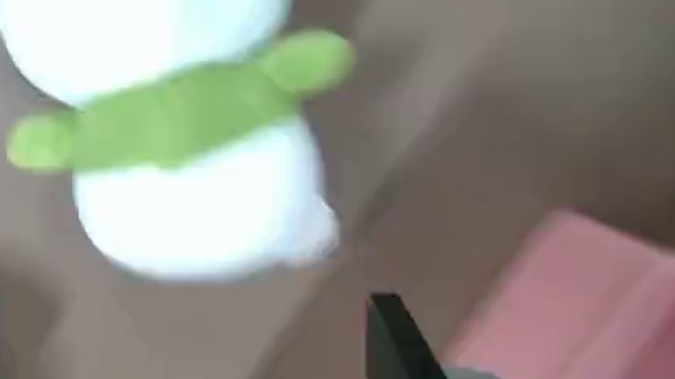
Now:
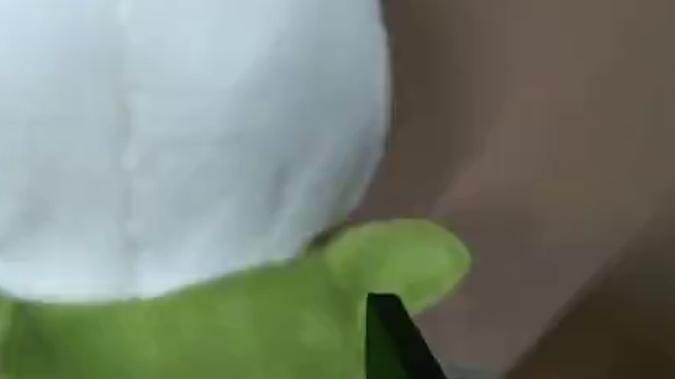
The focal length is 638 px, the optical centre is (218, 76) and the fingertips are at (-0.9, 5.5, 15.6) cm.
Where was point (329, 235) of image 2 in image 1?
[263, 50]
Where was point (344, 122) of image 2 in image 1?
out of view
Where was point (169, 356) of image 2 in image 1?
[171, 108]
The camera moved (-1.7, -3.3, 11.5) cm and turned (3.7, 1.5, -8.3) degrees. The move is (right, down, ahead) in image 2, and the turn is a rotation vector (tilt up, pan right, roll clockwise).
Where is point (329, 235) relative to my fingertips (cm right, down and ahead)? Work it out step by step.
Same point in image 1: (263, 50)
Lens distortion: small
With the camera's turn undone = (263, 50) rotated by (-3.7, -1.5, 8.3) degrees = (247, 97)
Parallax in y = 97 - 235 = -138 px
Pixels from centre = 97 - 76 = 21 px
Depth = (focal length · move down - pixels from centre · move ahead) / parallax = (638 · (-3.3) - 21 · 11.5) / (-138) = (-2105.4 - 241.5) / (-138) = -2346.9 / (-138) = 17.0 cm
Right of the camera = (x - centre x) · depth / focal length = (329 - 218) · 17.0 / 638 = 3.0 cm
Down from the camera = (y - centre y) · depth / focal length = (235 - 76) · 17.0 / 638 = 4.2 cm
Offset = (right, down, depth) - fingertips = (3.0, 4.2, 17.0) - (-0.9, 5.5, 15.6) = (3.9, -1.3, 1.4) cm
Between the fingers? no
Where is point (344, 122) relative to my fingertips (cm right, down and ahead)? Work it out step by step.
Same point in image 1: out of view, so can't triangulate
Estimated depth ≈ 15.0 cm
Right of the camera = (x - centre x) · depth / focal length = (344 - 218) · 15.0 / 638 = 3.0 cm
Down from the camera = (y - centre y) · depth / focal length = (122 - 76) · 15.0 / 638 = 1.1 cm
Offset = (right, down, depth) - fingertips = (3.0, 1.1, 15.0) - (-0.9, 5.5, 15.6) = (3.9, -4.4, -0.6) cm
Between the fingers? no
